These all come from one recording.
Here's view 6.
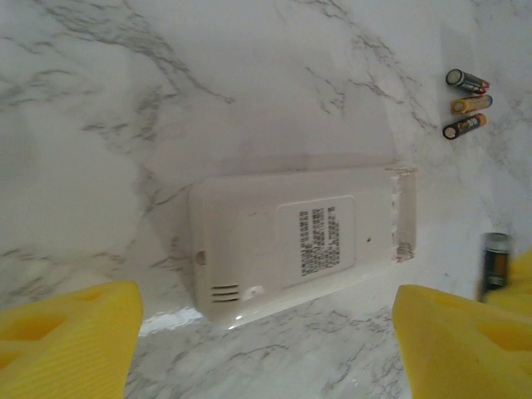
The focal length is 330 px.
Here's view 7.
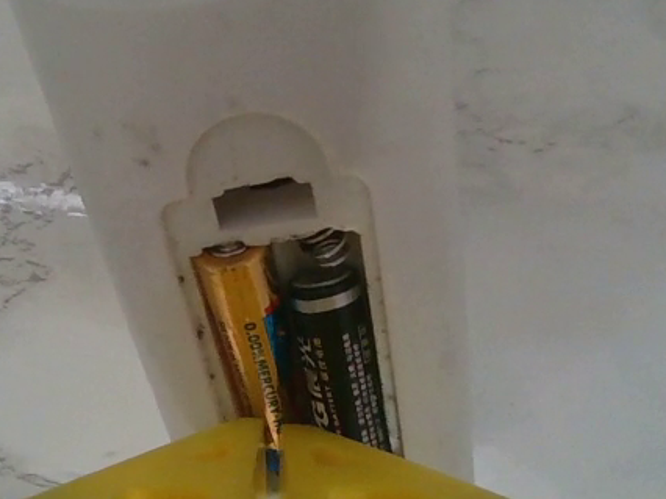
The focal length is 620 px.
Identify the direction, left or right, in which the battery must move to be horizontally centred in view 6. left
